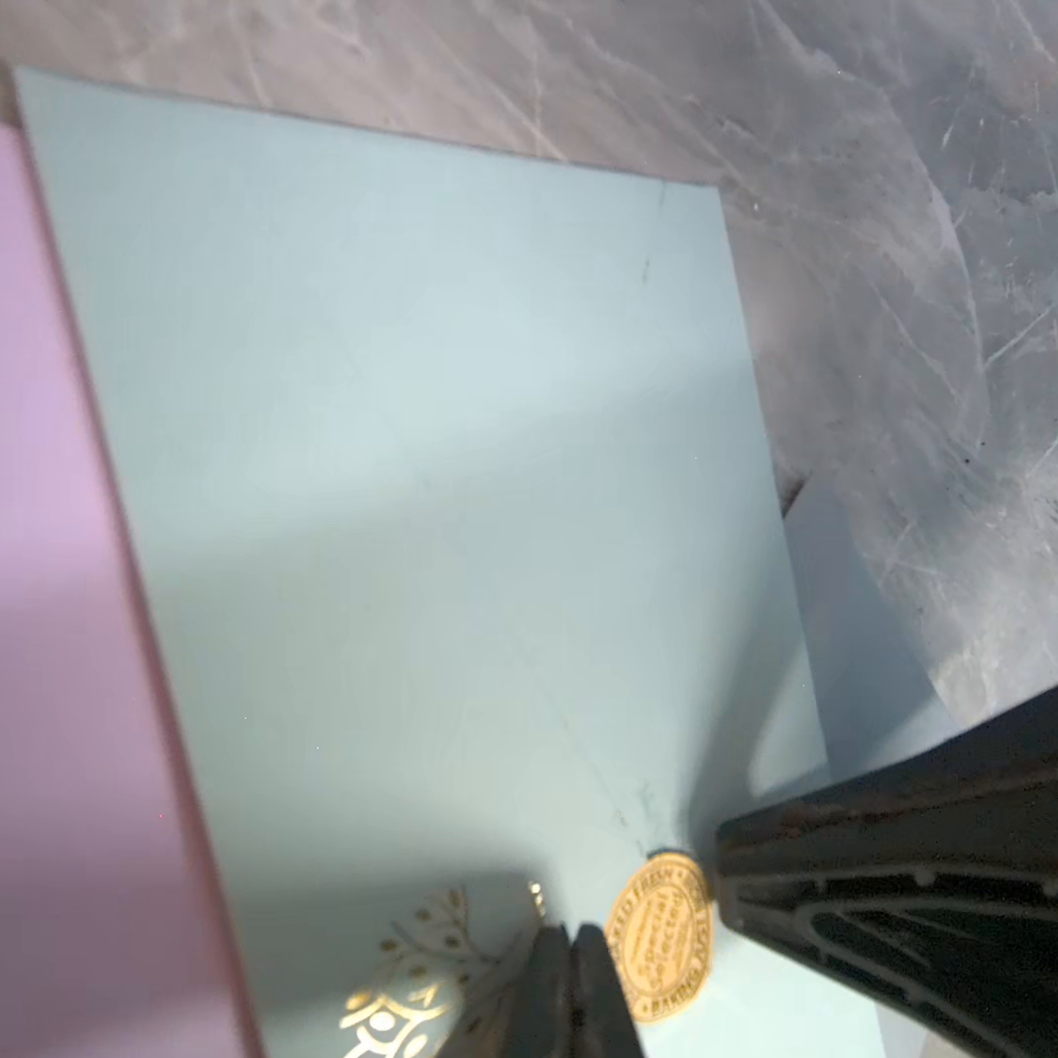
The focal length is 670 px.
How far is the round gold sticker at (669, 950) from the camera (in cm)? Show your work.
True size ≈ 2.5 cm
Edges: (642, 867), (687, 1005)
Size in pixels = √((687 − 642)² + (1005 − 867)²) = 145 px
Distance = focal length × true size / size in pixels = 670 × 2.5 / 145 = 11.6 cm
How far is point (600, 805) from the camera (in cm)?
10.6
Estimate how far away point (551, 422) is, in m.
0.103
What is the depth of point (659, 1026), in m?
0.111
